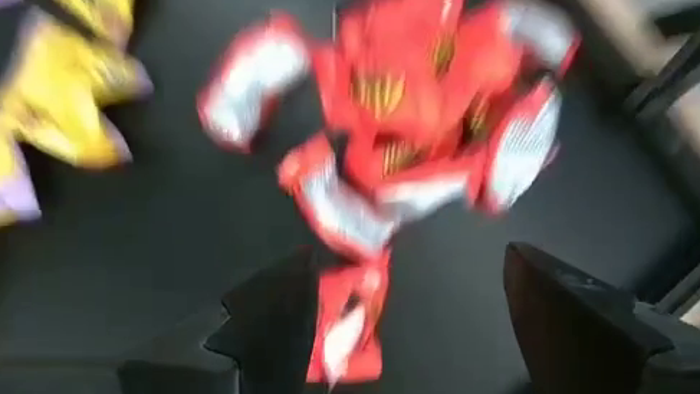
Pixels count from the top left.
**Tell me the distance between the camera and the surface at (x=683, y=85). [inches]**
~9.7 inches.

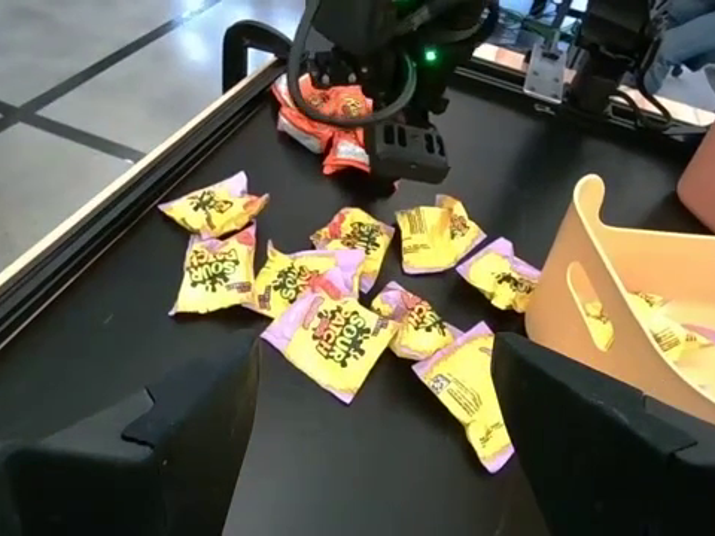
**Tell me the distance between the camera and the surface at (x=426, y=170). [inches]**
~13.3 inches.

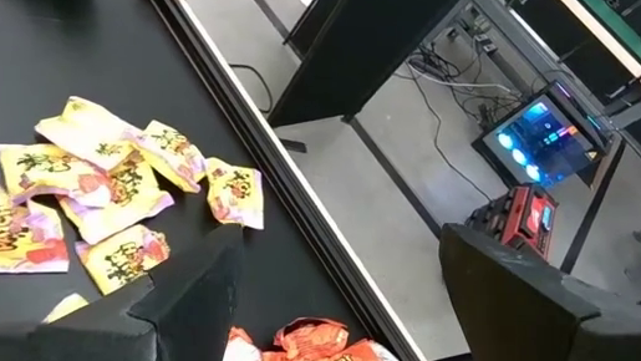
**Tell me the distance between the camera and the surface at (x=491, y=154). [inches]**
~98.2 inches.

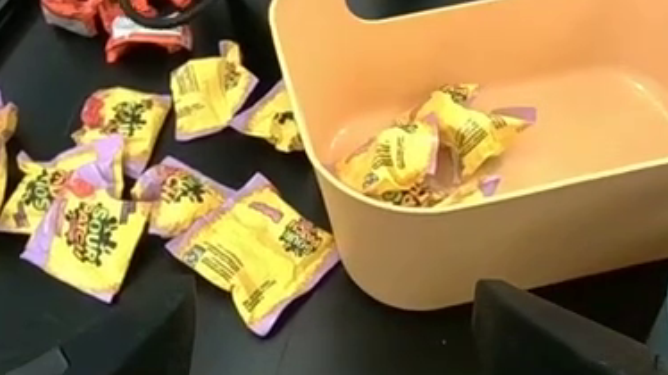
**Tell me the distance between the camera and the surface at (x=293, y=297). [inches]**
~12.7 inches.

